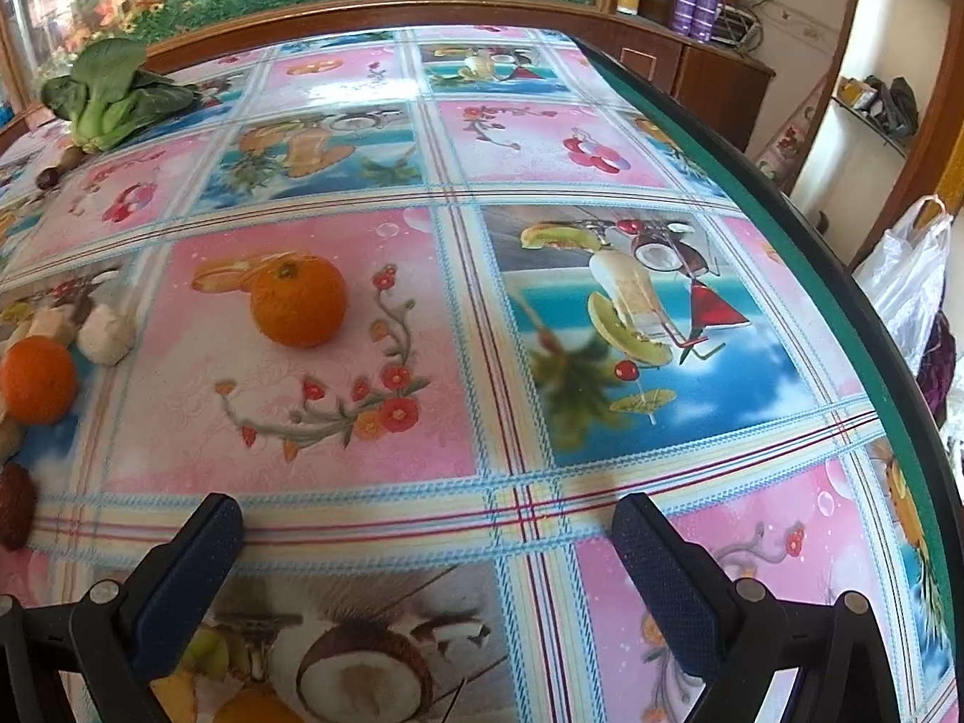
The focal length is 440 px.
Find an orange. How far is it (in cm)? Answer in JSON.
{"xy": [299, 293], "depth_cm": 12.3}
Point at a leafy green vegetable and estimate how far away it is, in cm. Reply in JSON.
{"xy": [109, 95], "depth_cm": 23.2}
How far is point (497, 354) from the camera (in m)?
0.138
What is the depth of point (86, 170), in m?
0.249
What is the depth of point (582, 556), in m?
0.100
